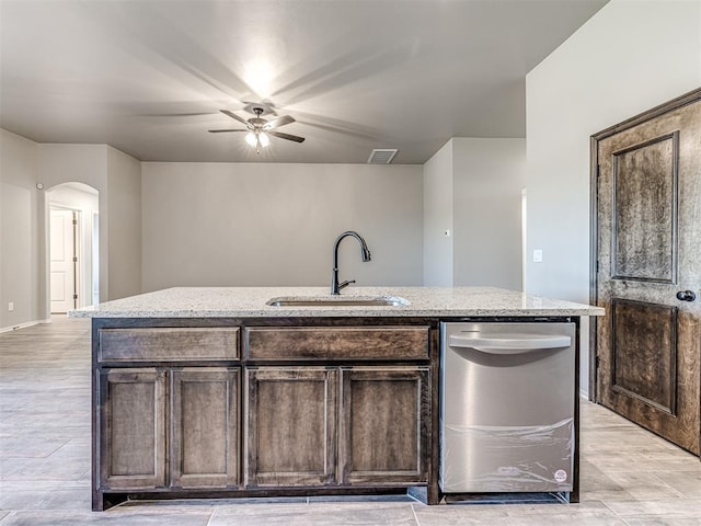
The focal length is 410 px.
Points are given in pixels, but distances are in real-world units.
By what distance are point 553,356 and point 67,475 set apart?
239 centimetres

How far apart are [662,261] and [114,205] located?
23.0 feet

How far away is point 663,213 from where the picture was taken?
7.88 feet

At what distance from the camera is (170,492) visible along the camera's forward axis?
177 cm

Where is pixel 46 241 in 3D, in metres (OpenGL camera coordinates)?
(-4.74, 0.33, -6.41)

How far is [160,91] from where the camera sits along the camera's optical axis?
4227 mm

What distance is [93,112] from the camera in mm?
4871

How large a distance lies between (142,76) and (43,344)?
3465mm

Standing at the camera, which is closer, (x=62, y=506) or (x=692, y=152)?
(x=62, y=506)

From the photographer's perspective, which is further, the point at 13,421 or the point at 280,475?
the point at 13,421

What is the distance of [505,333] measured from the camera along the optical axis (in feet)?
5.67

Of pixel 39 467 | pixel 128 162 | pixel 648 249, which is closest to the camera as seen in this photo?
pixel 39 467

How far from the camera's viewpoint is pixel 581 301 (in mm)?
3170

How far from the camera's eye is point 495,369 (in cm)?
174

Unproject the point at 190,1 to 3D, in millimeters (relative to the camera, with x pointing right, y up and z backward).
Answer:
(-1079, 1757, -2764)

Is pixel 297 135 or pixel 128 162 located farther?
pixel 128 162

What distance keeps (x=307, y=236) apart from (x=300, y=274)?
720 millimetres

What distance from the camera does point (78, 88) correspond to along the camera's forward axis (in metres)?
4.14

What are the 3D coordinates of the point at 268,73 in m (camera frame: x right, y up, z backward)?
(-0.76, 1.76, -3.82)

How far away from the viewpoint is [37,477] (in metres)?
2.03

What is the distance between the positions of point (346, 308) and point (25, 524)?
1.57m

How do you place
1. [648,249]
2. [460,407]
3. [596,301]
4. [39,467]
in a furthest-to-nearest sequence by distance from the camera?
[596,301], [648,249], [39,467], [460,407]

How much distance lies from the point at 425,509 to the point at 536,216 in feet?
9.49
